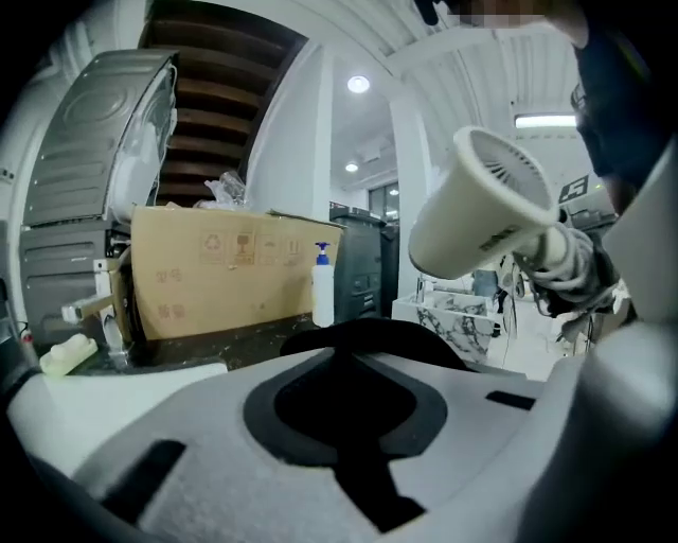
Operator: Along the camera's optical axis, how much farther is the point at x=428, y=303 than the point at x=261, y=260?
Robot: 56.5 centimetres
Operator: Between the point at x=384, y=150 and the point at x=428, y=303, how far is it?
Robot: 348.9 centimetres
Operator: Looking from the camera, how much further away is the point at x=234, y=159 than the point at x=233, y=366?
Robot: 114.0 centimetres
